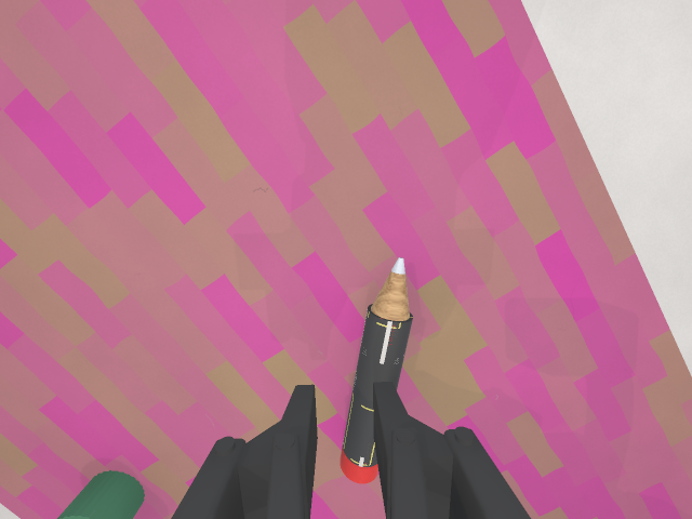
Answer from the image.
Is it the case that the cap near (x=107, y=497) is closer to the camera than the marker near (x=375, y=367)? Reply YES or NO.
NO
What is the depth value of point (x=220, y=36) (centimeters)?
9.6 centimeters, roughly.
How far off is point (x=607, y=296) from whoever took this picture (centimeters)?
Roughly 12.0 centimeters.
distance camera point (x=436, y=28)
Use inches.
That's 3.8 inches.
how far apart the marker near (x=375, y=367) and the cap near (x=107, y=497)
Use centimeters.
approx 14.1 centimeters
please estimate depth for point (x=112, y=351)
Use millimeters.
The camera is 122 millimeters from point (x=112, y=351).
